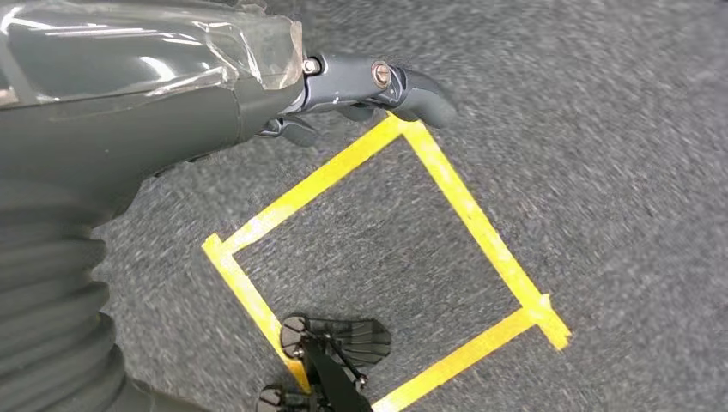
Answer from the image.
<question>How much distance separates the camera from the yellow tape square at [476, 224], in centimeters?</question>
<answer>Depth: 46.3 cm.</answer>
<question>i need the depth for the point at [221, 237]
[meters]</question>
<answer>Roughly 0.484 m.</answer>
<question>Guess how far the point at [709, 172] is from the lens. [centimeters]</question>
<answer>That's 43.4 cm.</answer>
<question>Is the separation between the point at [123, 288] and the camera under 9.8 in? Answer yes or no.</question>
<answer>No.</answer>
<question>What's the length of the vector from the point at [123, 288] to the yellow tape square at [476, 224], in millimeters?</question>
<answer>Roughly 485 mm in a straight line.</answer>
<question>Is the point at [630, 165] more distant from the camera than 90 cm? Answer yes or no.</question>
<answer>No.</answer>
